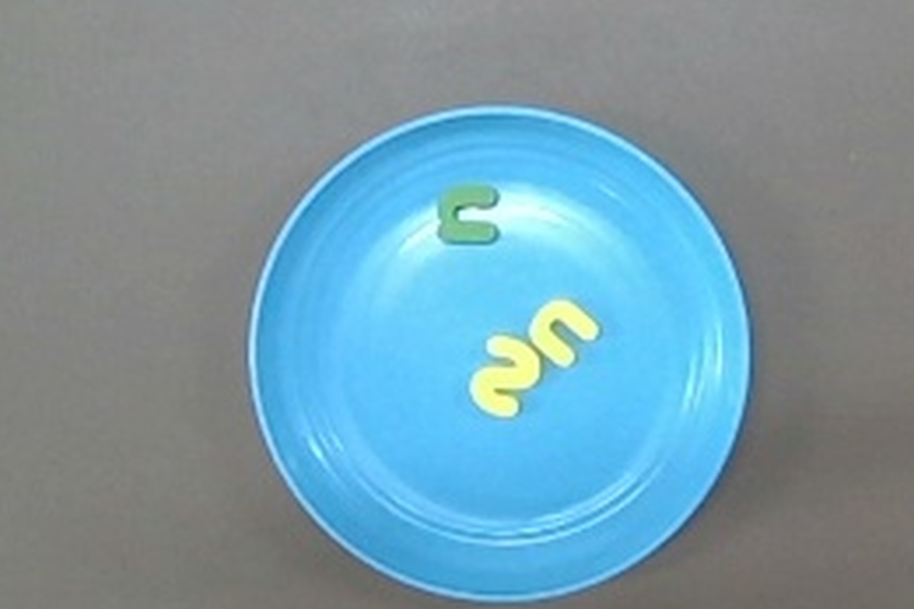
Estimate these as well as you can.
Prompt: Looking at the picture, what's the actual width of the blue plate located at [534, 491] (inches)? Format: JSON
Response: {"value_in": 7.7}

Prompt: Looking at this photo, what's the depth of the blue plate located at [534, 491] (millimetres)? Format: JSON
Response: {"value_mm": 557}

